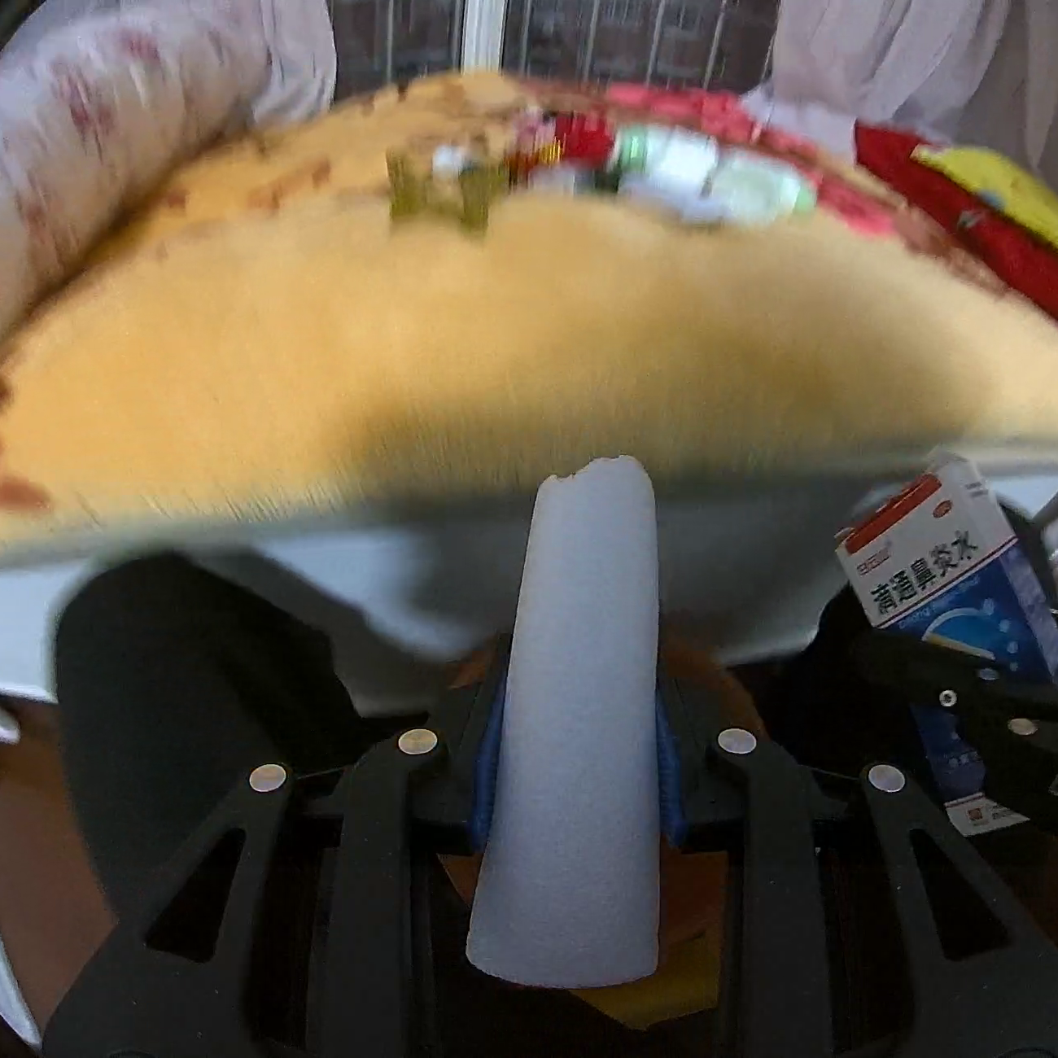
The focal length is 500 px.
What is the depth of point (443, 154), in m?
0.265
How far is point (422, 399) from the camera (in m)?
0.141
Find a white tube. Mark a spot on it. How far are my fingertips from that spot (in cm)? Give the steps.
Where the fingertips would meet: pixel (578, 659), depth ≈ 13.1 cm
White tube: pixel (565, 909), depth ≈ 5.8 cm
Forward = object depth − fingertip depth = 5.8 − 13.1 = -7.3 cm
Right of the fingertips ≈ -0.2 cm
Down from the fingertips ≈ 2.1 cm
Total distance = √(forward² + right² + down²) = √((-7.3)² + (-0.2)² + 2.1²) = 7.6 cm
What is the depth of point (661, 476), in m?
0.182
